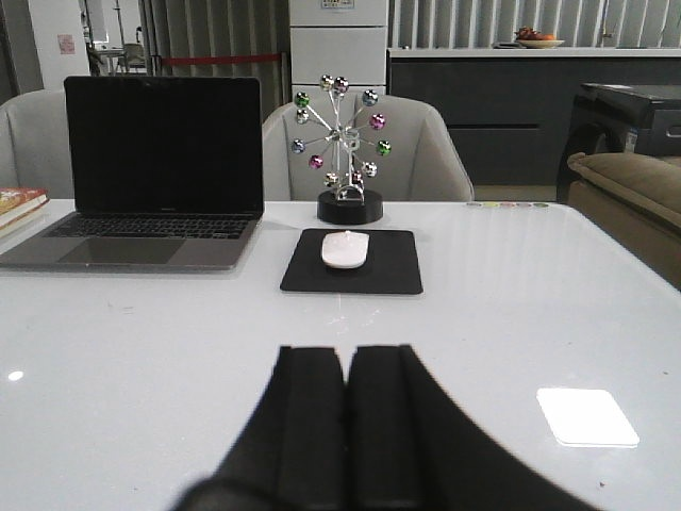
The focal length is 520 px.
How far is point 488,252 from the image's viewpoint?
0.691 meters

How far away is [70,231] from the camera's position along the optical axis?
745mm

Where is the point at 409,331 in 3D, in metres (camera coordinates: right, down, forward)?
(0.070, 0.086, 0.508)

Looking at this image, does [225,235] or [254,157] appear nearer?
[225,235]

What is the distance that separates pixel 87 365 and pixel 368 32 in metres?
2.953

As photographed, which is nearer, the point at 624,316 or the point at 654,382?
the point at 654,382

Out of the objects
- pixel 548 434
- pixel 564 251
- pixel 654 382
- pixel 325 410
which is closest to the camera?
pixel 325 410

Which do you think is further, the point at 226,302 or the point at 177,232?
the point at 177,232

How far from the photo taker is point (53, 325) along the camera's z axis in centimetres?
52.5

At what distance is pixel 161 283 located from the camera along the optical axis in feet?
1.993

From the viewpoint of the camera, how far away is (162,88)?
78.7 centimetres

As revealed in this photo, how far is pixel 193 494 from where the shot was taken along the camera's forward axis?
0.242ft

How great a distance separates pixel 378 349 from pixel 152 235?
66.9 cm

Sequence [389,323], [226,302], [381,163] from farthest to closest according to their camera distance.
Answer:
[381,163]
[226,302]
[389,323]

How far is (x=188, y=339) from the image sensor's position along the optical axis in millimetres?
498

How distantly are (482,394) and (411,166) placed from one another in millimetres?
665

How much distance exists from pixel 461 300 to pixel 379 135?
543 millimetres

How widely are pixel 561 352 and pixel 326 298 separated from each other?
0.238 m

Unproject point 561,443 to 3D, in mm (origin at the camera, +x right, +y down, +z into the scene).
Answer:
(156, 139, 369)

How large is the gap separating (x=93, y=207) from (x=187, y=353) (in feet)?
1.525

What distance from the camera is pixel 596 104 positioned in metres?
1.957

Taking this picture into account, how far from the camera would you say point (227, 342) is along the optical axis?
1.613 ft

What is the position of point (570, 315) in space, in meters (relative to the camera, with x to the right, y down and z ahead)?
(0.237, 0.073, 0.534)
